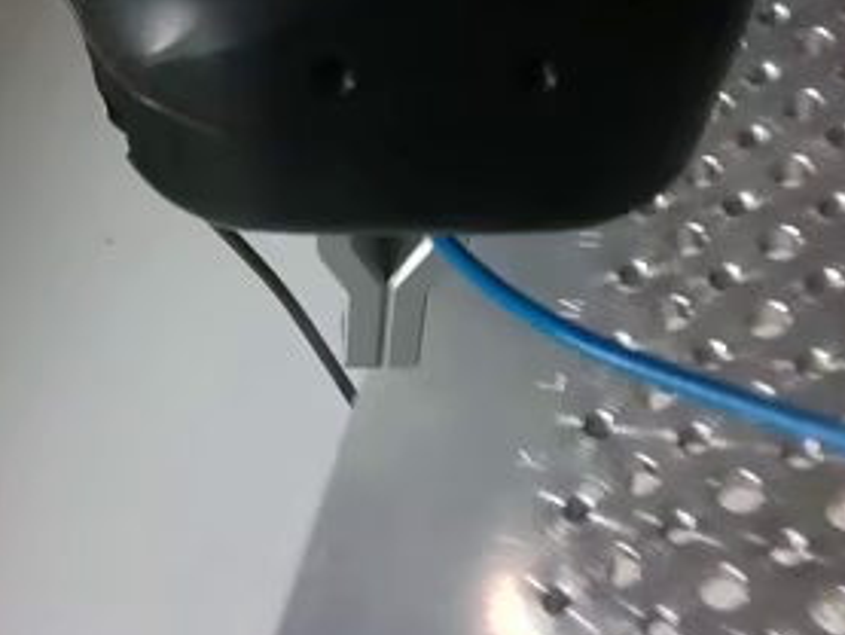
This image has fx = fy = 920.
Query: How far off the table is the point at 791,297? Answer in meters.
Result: It's 0.000 meters up.
